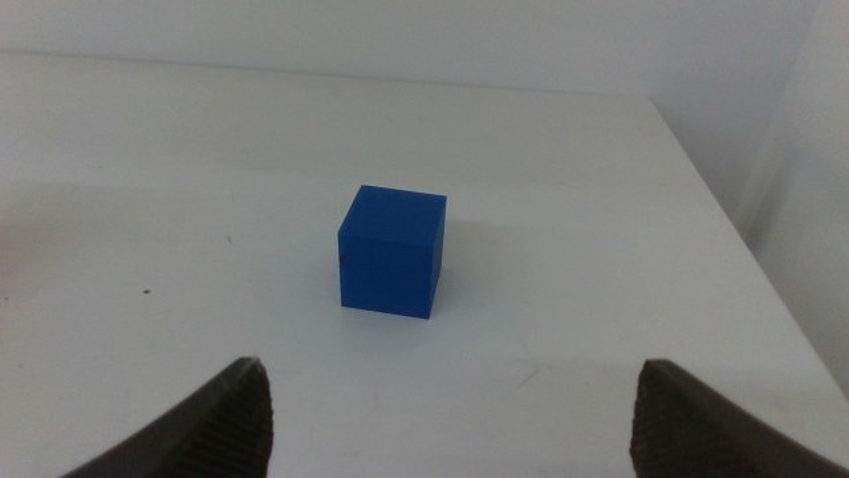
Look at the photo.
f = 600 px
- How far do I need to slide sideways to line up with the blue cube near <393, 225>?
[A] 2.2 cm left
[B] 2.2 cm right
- A
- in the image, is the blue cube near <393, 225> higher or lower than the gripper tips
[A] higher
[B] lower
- A
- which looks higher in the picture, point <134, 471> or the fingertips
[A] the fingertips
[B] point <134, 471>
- A
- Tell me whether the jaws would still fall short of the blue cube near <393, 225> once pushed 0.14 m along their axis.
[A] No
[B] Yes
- B
